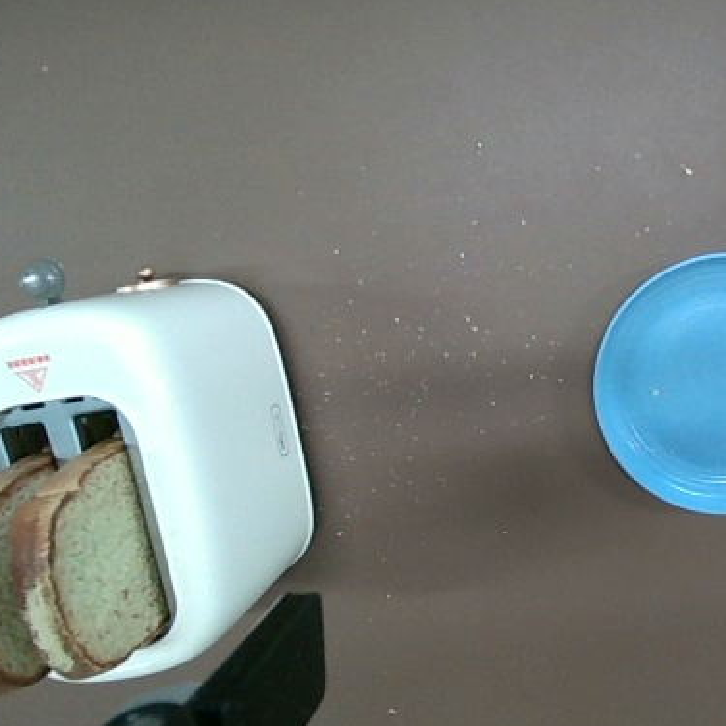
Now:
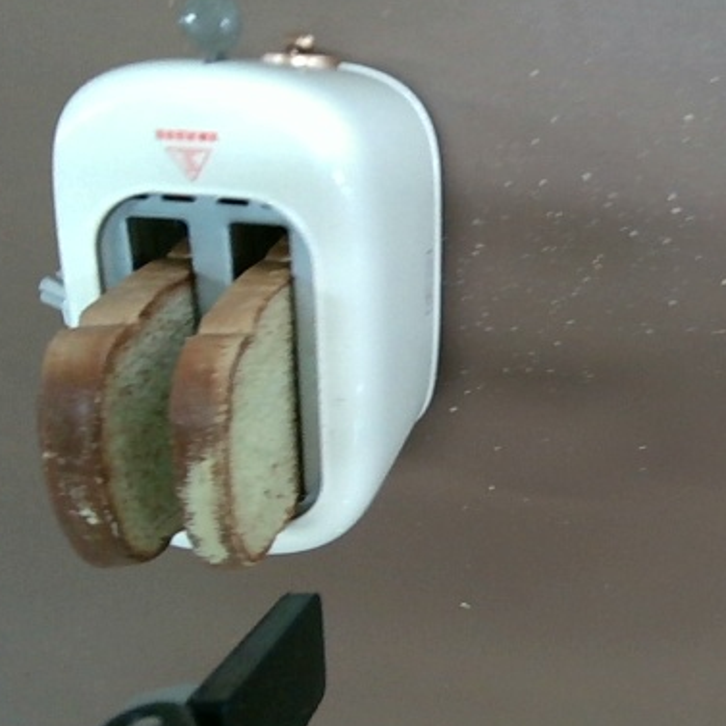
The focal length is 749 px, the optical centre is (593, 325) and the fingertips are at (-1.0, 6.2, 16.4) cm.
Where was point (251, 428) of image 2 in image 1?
[88, 562]
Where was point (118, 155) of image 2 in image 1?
out of view
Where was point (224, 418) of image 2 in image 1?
[47, 553]
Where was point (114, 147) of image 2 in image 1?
out of view
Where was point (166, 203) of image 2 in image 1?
[26, 412]
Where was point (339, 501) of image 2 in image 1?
[197, 616]
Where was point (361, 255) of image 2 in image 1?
[172, 417]
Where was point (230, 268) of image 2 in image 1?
[80, 449]
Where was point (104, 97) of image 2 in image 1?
out of view
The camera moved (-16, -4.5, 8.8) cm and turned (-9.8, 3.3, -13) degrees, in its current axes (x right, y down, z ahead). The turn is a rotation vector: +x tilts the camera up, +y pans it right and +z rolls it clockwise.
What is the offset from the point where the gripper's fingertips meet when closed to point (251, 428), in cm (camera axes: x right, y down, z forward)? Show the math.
Match in image 1: (88, 562)
Lens distortion: small
With the camera's turn undone = (88, 562) rotated by (9.8, -3.3, 13) degrees = (10, 311)
Shift in x = 10 − 251 = -241 px
Pixels from centre = 10 − 593 = -583 px
Depth = (focal length × move right − pixels from centre × move ahead) ÷ shift = (749 × (-16) − (-583) × 8.8) ÷ (-241) = (-11984 − (-5130.4)) ÷ (-241) = -6853.6 ÷ (-241) = 28.4 cm
Right of the camera = (x − centre x) × depth ÷ focal length = (251 − 593) × 28.4 ÷ 749 = -13.0 cm
Down from the camera = (y − centre y) × depth ÷ focal length = (428 − 325) × 28.4 ÷ 749 = 3.9 cm
Offset = (right, down, depth) − fingertips = (-13.0, 3.9, 28.4) − (-1.0, 6.2, 16.4) = (-12.0, -2.3, 12.0) cm
Is that point where the fingertips would close? no
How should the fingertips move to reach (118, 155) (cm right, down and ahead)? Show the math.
Match in image 1: out of view, so can't triangulate
Depth ≈ 28.8 cm
Right of the camera ≈ -18.5 cm
Down from the camera ≈ -6.7 cm
Offset = (right, down, depth) − fingertips = (-18.5, -6.7, 28.8) − (-1.0, 6.2, 16.4) = (-17.5, -12.9, 12.4) cm
Is that point where the fingertips would close? no
